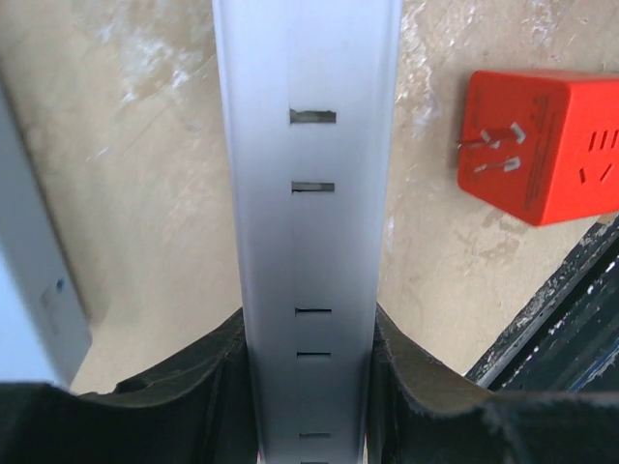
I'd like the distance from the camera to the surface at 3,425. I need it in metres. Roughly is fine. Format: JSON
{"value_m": 0.03}
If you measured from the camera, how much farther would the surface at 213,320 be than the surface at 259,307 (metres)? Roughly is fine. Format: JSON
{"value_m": 0.16}
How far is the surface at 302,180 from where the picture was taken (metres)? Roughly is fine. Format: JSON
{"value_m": 0.08}
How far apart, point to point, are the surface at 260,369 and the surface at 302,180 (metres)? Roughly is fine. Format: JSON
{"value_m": 0.05}
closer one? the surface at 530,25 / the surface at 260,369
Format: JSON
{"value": "surface at 260,369"}
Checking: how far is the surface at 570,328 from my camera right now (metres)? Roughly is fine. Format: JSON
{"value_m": 0.29}
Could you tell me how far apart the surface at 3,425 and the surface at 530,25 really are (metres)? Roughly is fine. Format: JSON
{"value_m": 0.24}
